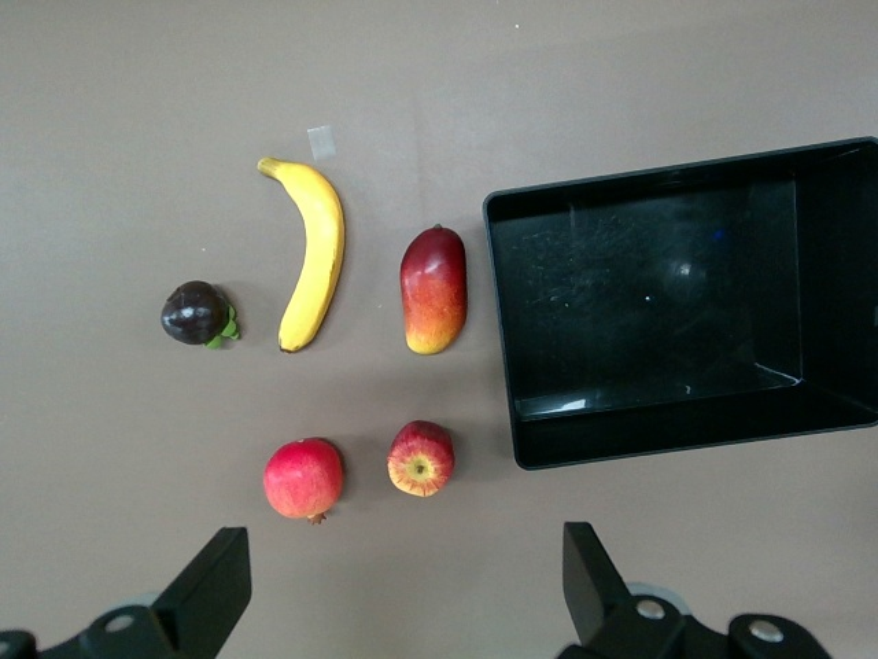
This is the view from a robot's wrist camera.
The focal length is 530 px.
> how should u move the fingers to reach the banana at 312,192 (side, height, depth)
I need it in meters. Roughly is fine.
left 0.11 m, up 0.17 m and forward 0.35 m
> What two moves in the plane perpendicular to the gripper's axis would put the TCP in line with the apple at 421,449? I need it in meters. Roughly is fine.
left 0.01 m and down 0.08 m
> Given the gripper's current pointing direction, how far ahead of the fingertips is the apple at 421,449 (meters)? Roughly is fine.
0.34 m
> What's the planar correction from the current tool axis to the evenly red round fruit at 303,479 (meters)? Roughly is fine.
left 0.13 m and down 0.11 m
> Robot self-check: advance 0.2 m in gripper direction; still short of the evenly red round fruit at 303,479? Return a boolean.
true
